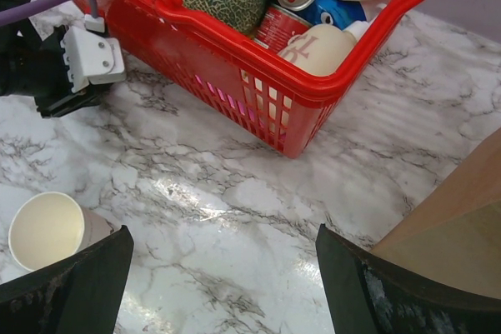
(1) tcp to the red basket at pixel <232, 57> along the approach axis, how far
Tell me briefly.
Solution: The red basket: 5.9in.
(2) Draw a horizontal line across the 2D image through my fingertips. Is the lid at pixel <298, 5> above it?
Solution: Yes.
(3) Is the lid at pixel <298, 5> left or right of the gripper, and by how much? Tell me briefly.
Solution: Roughly 3.2in to the right for the lid at pixel <298, 5>.
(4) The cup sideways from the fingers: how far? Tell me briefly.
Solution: 8.1in to the left, approximately.
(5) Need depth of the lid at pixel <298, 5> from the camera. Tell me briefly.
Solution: 14.9in.
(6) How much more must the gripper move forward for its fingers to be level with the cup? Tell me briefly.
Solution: 5.2in or so.
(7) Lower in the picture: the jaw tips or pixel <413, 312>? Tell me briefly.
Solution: In the picture, pixel <413, 312> appears lower than the jaw tips.
